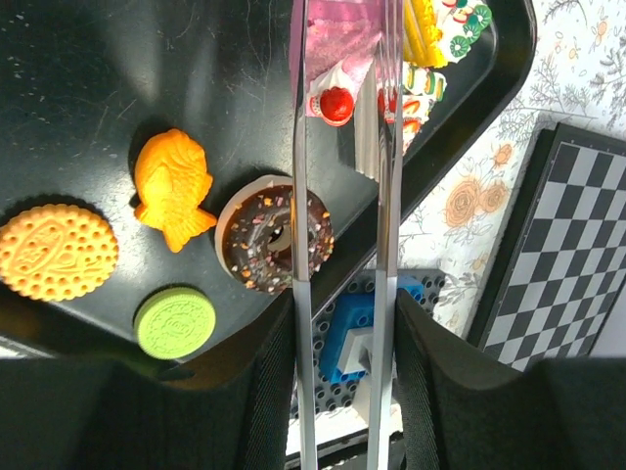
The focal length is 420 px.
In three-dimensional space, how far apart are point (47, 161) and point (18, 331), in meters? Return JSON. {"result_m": 0.078}
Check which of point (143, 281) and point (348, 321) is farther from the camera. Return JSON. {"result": "point (348, 321)"}
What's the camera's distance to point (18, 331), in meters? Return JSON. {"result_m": 0.201}
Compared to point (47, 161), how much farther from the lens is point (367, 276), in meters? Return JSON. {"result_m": 0.111}
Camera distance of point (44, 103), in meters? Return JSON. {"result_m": 0.189}
